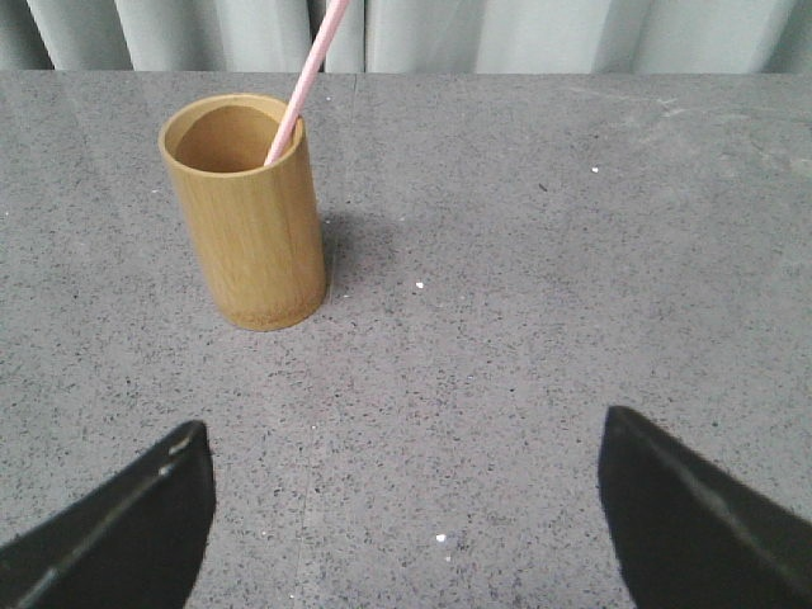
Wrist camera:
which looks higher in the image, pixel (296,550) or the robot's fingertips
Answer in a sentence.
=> In the image, the robot's fingertips appear higher than pixel (296,550).
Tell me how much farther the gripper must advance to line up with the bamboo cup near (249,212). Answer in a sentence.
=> Counting only the direction the gripper points, the bamboo cup near (249,212) is ahead of the jaw tips by 22.7 cm.
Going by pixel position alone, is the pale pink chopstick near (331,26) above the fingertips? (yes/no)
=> Yes.
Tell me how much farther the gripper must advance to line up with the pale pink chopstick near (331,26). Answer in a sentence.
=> Counting only the direction the gripper points, the pale pink chopstick near (331,26) is ahead of the jaw tips by 25.1 cm.
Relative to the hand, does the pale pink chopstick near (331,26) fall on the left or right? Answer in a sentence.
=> In this image, the pale pink chopstick near (331,26) sits on the gripper's left.
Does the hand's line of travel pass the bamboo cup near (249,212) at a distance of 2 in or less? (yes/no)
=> no
